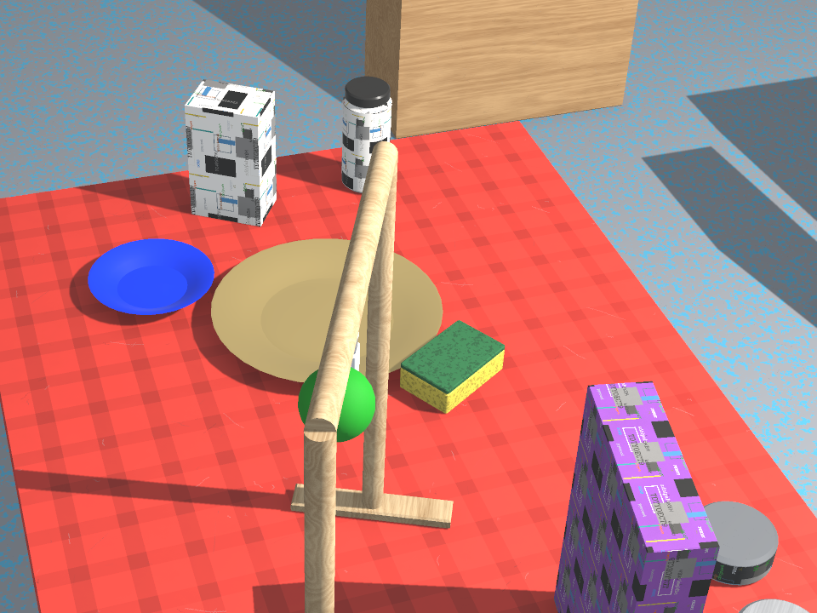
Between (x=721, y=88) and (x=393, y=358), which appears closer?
(x=393, y=358)

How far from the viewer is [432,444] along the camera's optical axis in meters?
1.529

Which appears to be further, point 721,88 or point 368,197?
point 721,88

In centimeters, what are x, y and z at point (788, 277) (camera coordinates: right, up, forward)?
(79.9, 6.0, 304.1)

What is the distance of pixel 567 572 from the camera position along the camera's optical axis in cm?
131.3

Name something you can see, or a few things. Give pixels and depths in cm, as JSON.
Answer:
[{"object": "plate", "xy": [298, 303], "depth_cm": 169.9}, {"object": "sponge", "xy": [452, 366], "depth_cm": 157.5}]

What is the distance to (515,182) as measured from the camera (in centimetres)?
192.4

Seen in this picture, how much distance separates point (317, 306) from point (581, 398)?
0.330 m

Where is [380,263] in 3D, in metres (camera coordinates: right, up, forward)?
(-0.024, 0.037, 1.245)

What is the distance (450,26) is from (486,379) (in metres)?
1.799

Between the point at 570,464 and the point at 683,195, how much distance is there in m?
1.857

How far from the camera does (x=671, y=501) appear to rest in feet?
3.612

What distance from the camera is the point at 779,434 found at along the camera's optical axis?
2665 millimetres

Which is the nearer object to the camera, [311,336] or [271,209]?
[311,336]

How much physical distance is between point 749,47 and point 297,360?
8.362ft

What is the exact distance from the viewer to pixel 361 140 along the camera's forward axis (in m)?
1.833

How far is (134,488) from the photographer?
146.3cm

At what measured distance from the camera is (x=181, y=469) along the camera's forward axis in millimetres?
1486
